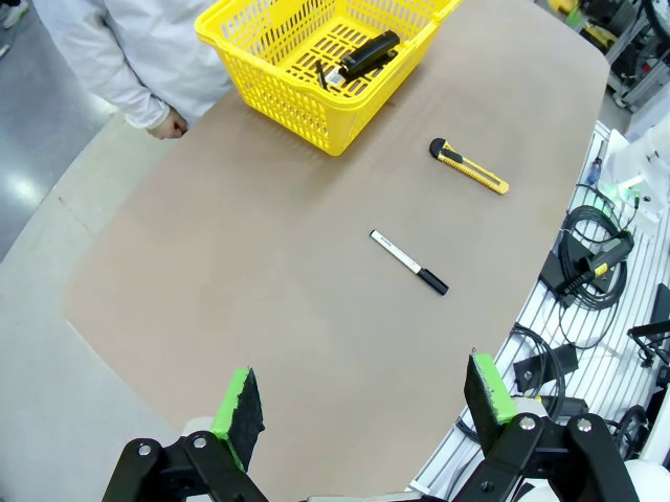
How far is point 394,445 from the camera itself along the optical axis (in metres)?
0.47

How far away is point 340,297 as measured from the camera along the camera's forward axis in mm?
517

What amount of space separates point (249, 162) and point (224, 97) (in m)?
0.14

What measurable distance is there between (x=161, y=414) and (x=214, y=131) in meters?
0.44

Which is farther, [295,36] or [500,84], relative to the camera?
[500,84]

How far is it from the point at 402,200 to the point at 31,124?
84.52 inches

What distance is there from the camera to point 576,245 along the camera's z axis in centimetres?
69.7

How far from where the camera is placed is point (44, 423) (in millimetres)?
1166

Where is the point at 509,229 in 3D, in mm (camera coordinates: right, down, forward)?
(278, -41, 556)

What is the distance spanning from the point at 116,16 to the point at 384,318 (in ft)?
2.18

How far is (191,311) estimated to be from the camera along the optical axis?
0.50 m

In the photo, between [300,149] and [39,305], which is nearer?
[300,149]

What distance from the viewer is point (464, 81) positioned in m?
0.63

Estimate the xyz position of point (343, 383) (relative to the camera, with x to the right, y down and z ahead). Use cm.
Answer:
(1.4, 17.1, 48.8)

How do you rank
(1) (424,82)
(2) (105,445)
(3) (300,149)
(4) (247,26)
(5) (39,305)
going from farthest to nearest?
(5) (39,305)
(2) (105,445)
(1) (424,82)
(3) (300,149)
(4) (247,26)

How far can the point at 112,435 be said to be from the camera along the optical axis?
1.18m

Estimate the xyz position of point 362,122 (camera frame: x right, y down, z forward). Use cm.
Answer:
(4.4, -19.7, 54.0)

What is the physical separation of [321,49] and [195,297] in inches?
18.87

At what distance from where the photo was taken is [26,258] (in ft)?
4.43

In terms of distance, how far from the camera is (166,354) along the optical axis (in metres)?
0.49

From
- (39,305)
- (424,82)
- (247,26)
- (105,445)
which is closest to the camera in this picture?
(247,26)

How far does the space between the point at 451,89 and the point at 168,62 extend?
0.53 m

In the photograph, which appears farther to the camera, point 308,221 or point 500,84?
point 500,84
